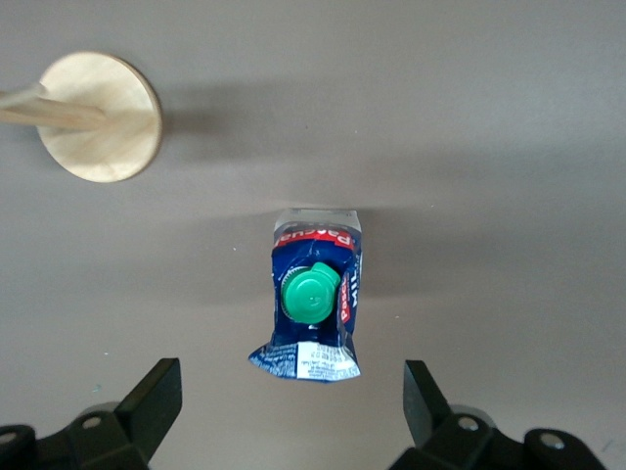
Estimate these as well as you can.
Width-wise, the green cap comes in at 30 millimeters.
